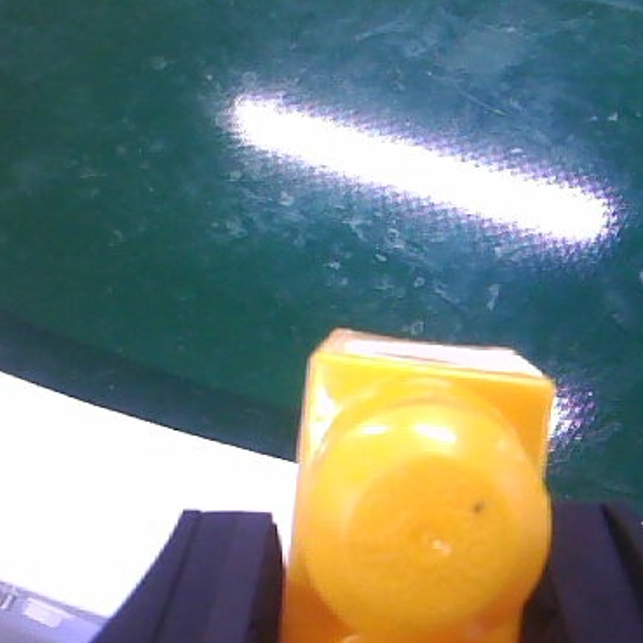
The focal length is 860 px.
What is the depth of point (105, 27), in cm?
40.1
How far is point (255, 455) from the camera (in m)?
0.306
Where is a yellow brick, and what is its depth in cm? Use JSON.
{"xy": [422, 507], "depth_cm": 9.1}
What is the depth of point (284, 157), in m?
0.376
